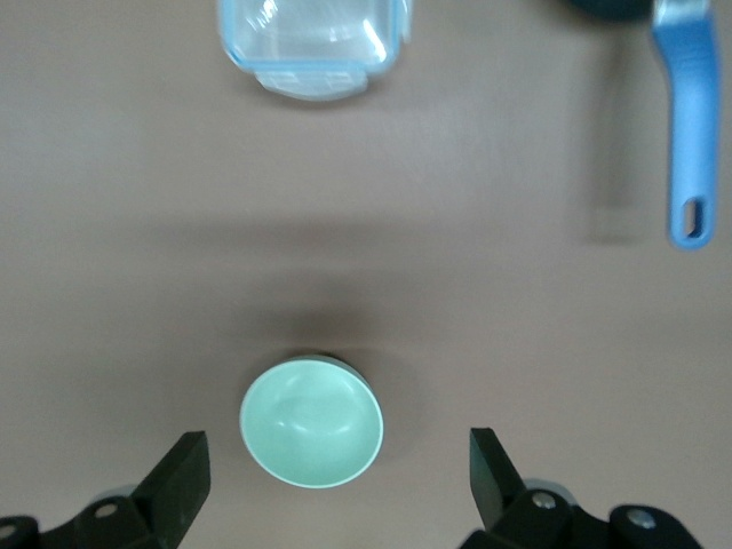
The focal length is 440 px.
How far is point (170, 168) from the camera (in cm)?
41.3
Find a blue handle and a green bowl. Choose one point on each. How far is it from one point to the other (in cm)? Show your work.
Blue handle: pixel (687, 42), depth ≈ 29.3 cm
Green bowl: pixel (311, 422), depth ≈ 45.3 cm
Difference across the image ≈ 40.9 cm
Depth difference = 45.3 - 29.3 = 16.0 cm
Straight-line distance = sqrt(difference across the image^2 + depth difference^2) = sqrt(40.9^2 + 16.0^2) = 43.9 cm
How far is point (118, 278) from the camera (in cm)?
43.9
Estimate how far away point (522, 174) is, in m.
0.398
